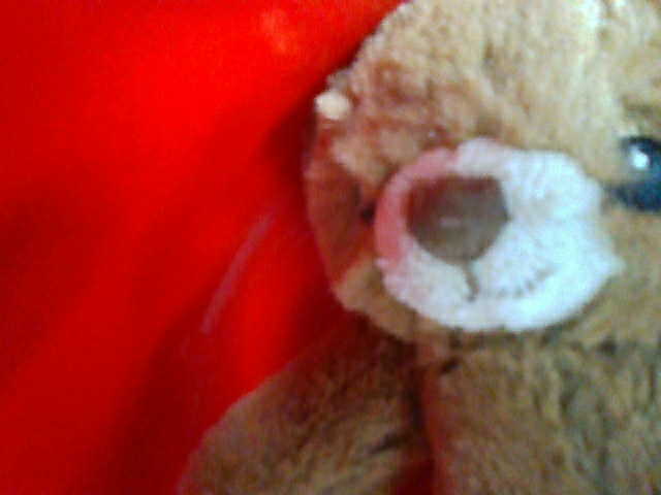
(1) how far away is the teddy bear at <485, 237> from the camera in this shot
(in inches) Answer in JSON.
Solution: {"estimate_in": 2.5}
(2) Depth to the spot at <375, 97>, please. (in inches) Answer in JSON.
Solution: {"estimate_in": 2.9}
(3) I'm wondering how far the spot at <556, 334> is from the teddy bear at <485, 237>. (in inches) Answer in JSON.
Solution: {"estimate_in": 0.6}
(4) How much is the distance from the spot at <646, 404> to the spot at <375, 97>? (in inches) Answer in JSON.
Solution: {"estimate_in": 1.8}
